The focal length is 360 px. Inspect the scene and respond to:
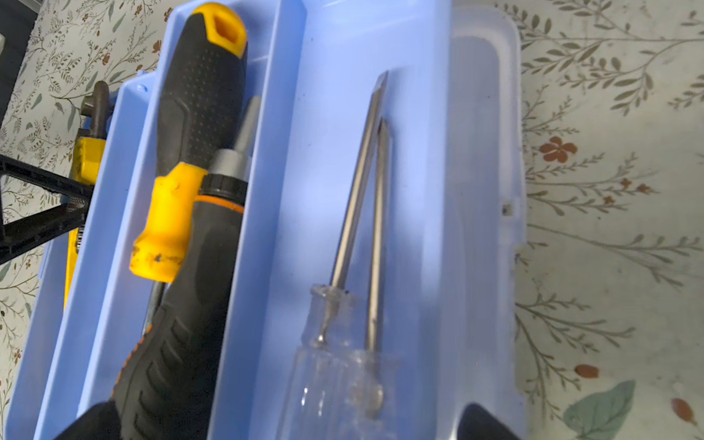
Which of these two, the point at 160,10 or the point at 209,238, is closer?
the point at 209,238

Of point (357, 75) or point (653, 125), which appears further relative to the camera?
point (653, 125)

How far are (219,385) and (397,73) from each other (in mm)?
139

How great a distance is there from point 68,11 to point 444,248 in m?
0.700

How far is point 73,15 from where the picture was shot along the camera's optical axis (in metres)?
0.493

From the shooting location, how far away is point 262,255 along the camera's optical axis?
0.480 ft

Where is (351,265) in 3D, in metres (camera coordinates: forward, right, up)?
(0.141, -0.002, -0.017)

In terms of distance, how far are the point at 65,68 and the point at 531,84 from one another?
0.592m

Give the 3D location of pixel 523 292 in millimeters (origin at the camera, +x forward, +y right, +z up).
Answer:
(199, 84, -35)

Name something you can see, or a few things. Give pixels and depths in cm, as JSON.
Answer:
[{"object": "tray", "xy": [347, 33], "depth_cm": 17.1}, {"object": "screwdrivers", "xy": [199, 94], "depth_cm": 14.7}]

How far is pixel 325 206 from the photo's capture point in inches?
5.95

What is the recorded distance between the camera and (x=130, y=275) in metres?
0.159

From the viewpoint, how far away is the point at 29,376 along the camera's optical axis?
0.621ft

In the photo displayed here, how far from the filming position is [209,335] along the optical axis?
4.99 inches

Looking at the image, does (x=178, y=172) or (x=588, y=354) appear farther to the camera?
(x=588, y=354)

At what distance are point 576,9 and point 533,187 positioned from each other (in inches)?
3.95

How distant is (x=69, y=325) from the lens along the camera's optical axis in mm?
160

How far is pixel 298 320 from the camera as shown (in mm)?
142
